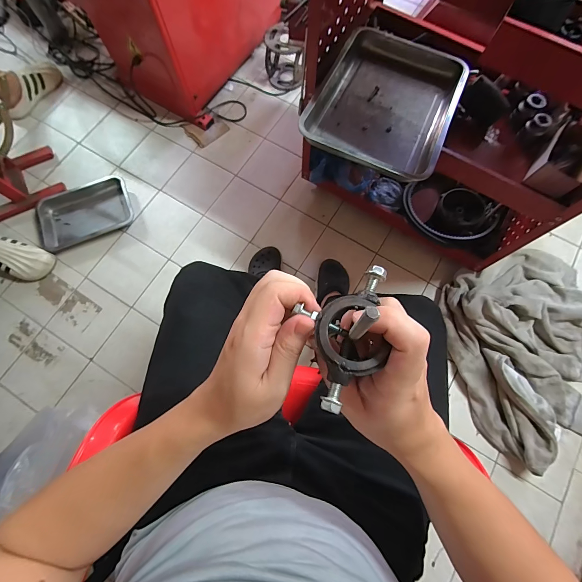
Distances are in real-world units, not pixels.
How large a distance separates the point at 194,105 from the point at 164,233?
0.484m

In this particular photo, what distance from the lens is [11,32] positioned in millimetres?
1155

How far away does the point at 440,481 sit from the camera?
22.8cm

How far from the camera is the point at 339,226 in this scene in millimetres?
1044

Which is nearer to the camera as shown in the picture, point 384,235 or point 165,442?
point 165,442

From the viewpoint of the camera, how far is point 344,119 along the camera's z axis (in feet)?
2.192

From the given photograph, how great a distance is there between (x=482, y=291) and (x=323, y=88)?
2.243 ft

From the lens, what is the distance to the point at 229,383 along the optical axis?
0.658ft

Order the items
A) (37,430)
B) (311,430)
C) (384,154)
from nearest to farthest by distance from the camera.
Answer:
(311,430) → (384,154) → (37,430)

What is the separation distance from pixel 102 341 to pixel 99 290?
172 millimetres

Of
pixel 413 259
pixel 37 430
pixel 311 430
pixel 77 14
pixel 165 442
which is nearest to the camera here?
pixel 165 442

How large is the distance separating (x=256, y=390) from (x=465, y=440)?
3.187ft

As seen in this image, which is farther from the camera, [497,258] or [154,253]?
[154,253]

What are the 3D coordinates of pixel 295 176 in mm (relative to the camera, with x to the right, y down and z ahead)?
(17, -418, 1090)

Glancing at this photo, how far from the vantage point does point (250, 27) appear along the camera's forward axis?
1123mm

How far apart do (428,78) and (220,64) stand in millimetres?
776

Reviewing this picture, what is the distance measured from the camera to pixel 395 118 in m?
0.678

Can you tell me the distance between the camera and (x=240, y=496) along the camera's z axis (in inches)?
12.94

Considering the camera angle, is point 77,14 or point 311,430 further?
point 77,14

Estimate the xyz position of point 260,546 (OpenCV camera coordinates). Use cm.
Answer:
(-2.8, 23.7, 27.7)

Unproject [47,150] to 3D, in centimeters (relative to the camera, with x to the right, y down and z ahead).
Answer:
(-88.0, -50.8, 108.1)

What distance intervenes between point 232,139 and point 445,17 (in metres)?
0.865

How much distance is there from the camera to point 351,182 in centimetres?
92.3
